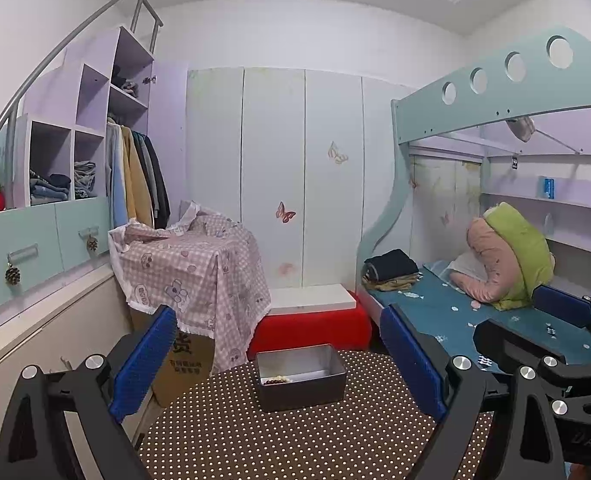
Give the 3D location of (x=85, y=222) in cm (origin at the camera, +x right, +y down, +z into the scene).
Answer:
(-81.2, -6.3, 80.0)

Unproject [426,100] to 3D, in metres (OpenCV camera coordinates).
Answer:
(0.757, -0.787, 1.235)

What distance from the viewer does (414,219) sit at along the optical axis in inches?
71.59

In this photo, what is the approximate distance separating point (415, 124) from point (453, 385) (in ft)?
5.493

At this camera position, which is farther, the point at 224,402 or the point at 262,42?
the point at 262,42

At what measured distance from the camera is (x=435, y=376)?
0.070 metres

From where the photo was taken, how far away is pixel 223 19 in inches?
54.01

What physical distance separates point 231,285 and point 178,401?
0.647 metres

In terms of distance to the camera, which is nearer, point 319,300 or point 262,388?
point 262,388

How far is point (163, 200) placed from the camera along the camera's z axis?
138.7 centimetres

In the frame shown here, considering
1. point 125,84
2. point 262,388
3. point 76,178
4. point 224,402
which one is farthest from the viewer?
point 125,84

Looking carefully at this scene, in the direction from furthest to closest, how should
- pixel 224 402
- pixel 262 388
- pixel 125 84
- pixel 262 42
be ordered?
pixel 262 42, pixel 125 84, pixel 224 402, pixel 262 388

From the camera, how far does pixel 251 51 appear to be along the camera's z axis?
1460mm

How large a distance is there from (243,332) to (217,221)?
650 mm

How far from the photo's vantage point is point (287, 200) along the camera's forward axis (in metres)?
1.691

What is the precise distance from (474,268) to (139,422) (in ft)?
6.697

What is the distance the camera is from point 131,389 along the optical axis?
68 millimetres

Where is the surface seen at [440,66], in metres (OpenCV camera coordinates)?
(1.249, -1.441, 1.644)

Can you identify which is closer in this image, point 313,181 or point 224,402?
point 224,402

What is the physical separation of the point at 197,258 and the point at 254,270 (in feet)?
1.870

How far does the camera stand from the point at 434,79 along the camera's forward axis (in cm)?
165.8

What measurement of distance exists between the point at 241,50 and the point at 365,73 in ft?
2.901

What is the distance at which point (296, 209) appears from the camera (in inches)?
67.26
